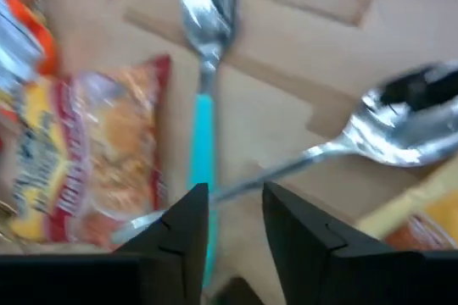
The gripper, to aim squarely at the teal-handled spoon located at (202, 127), must move in the image up.
The forward offset of the noodle packet located at (90, 152) from the gripper's fingertips along the gripper's axis is 55 millimetres.
To point right at the plain metal spoon located at (404, 127), I need to shift 73 millimetres right and 23 millimetres up.
The photo places the plain metal spoon located at (404, 127) at a depth of 120 millimetres.
